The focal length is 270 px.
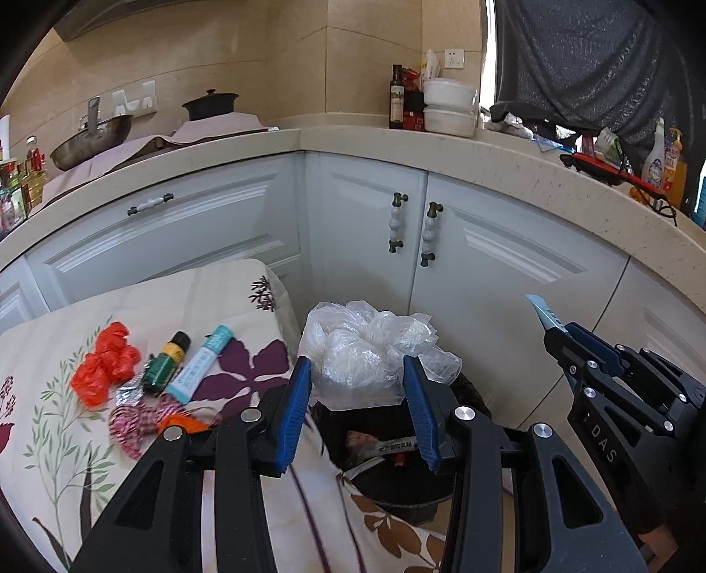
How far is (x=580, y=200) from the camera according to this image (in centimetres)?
21.5

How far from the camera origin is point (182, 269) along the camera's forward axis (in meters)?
0.58

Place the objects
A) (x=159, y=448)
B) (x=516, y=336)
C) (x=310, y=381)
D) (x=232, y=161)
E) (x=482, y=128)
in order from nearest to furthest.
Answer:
(x=159, y=448) < (x=310, y=381) < (x=516, y=336) < (x=232, y=161) < (x=482, y=128)

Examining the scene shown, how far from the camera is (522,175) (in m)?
0.26

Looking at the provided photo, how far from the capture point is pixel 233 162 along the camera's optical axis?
53.8 centimetres

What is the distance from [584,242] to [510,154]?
14.6 cm

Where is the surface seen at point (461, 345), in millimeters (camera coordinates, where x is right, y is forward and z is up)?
(202, 488, -95)

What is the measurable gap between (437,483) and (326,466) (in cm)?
30.6

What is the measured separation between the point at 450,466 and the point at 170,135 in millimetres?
915

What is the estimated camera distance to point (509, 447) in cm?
6.2

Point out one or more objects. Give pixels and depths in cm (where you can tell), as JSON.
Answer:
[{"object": "red crumpled bag", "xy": [105, 361]}, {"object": "dark trash bin", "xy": [397, 485], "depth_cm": 36.4}, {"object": "desk", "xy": [66, 440]}, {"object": "crumpled clear plastic bag", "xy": [366, 347]}, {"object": "white cabinet doors", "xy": [485, 273], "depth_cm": 39.6}, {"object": "small dark green bottle", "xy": [167, 361], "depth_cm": 19.3}]

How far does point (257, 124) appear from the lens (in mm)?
629

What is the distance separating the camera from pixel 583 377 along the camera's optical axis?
0.10 metres

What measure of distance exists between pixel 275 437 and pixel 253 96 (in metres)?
1.28

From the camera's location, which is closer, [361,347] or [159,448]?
[159,448]

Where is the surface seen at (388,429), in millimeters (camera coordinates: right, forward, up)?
(60, 477, -260)

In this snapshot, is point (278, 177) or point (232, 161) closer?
point (232, 161)

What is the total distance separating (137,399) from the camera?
0.16m
